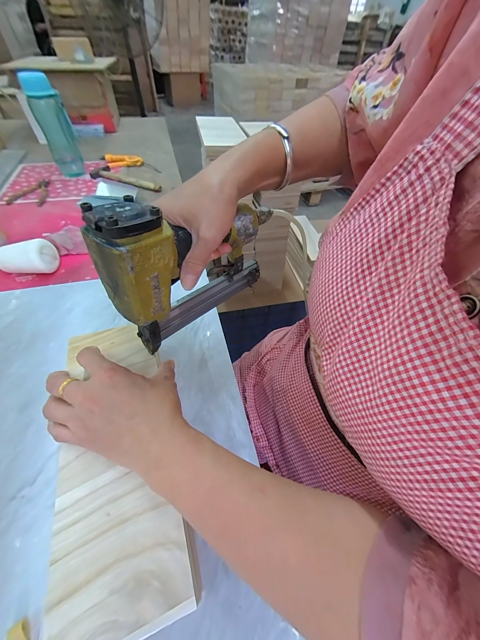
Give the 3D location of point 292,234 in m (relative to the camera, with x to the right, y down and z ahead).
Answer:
(0.153, -0.248, 0.718)

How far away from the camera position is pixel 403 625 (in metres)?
0.119

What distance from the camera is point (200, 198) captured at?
0.225m

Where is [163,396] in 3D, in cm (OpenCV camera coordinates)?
(-7.1, 7.1, 22.8)

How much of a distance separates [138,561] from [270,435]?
0.232 m

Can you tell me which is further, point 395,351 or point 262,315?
point 262,315

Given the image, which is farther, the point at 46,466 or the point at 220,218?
the point at 46,466

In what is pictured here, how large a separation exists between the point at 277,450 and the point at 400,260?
0.327 m

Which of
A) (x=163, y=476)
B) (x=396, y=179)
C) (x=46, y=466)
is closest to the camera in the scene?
(x=396, y=179)

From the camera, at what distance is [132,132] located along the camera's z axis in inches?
44.49

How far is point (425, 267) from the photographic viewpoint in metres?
0.125

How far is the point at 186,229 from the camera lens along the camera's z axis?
244 millimetres

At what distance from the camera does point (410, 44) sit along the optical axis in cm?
19.6

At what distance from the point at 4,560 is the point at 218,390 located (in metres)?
0.257

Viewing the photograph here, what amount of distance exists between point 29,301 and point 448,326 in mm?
562

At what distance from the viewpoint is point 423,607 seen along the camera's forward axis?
4.75 inches

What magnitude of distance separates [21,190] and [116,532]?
0.926 metres

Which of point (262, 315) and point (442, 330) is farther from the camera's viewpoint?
point (262, 315)

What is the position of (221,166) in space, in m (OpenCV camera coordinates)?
(-0.017, -0.145, 0.231)

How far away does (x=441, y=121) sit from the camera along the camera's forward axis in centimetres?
13.8

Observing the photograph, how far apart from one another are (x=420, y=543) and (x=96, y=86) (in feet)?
4.873

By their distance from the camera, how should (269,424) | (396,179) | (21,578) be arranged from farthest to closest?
1. (269,424)
2. (21,578)
3. (396,179)

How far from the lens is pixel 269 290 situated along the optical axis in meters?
0.826
